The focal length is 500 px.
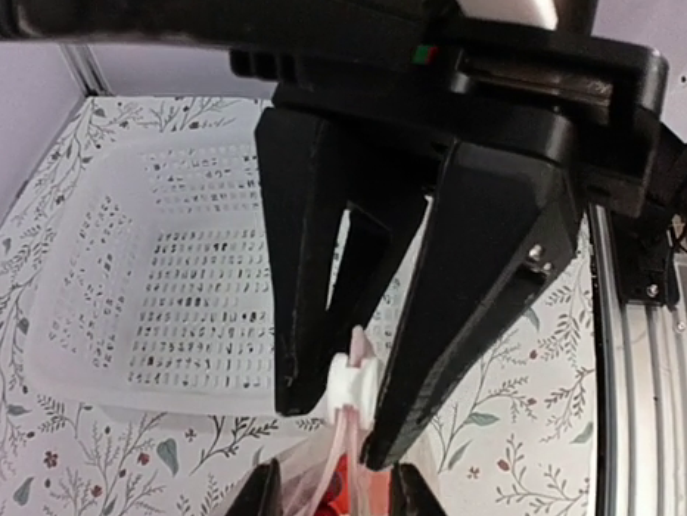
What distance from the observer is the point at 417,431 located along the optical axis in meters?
0.12

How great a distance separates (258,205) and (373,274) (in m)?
0.40

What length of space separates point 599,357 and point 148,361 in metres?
0.42

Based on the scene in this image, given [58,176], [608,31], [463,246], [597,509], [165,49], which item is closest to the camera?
[463,246]

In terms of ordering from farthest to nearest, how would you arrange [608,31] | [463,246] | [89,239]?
[608,31]
[89,239]
[463,246]

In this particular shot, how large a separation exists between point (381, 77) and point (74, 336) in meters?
0.48

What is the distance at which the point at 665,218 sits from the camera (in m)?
0.43

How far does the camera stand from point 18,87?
0.57 m

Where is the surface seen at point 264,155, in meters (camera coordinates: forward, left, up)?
(0.119, 0.019, 0.025)

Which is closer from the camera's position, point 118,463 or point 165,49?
point 118,463

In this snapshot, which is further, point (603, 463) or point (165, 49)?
point (165, 49)

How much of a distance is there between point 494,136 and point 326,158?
4.1 centimetres

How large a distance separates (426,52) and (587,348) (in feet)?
1.32

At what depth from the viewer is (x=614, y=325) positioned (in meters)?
0.43

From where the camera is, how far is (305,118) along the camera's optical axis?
0.366 ft

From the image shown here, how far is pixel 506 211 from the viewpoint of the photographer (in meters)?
0.09

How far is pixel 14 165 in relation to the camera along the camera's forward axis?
592 millimetres

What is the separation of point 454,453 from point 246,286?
0.809ft

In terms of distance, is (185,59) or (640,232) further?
(185,59)

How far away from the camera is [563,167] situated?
0.09 meters

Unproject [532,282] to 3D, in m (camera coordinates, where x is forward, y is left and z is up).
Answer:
(0.126, -0.050, -0.007)

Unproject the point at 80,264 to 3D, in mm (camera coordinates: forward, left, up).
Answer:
(412, 237, -8)

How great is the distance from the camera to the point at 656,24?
0.50 m
